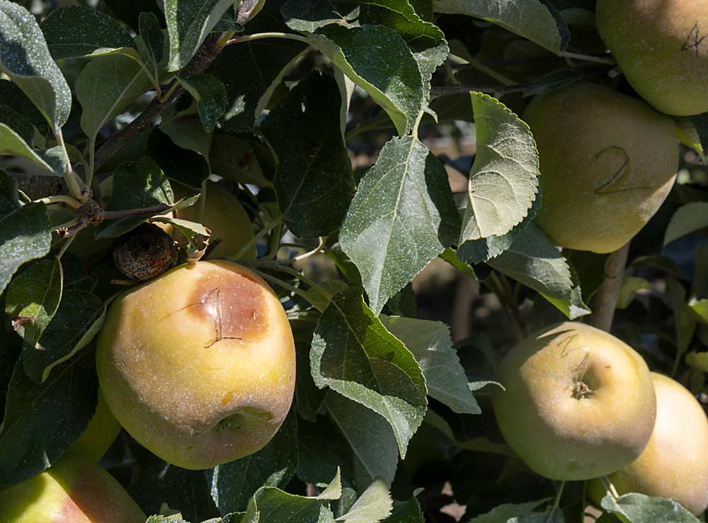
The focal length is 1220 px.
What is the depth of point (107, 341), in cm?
47.7
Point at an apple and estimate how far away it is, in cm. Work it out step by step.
Location: (198, 363)
Opposite edges: (194, 264), (204, 467)
Size in pixels = sqrt((204 - 194)^2 + (467 - 264)^2) = 203 px
True size ≈ 7.8 cm
Depth = focal length * true size / size in pixels = 1220 * 7.8 / 203 = 46.9 cm
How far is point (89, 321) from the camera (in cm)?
48.2
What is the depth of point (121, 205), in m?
0.483
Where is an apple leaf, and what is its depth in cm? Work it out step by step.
Location: (398, 218)
Opposite edges: (374, 313), (421, 143)
Size in pixels = sqrt((421 - 374)^2 + (313 - 143)^2) = 176 px
True size ≈ 7.2 cm
Depth = focal length * true size / size in pixels = 1220 * 7.2 / 176 = 49.9 cm
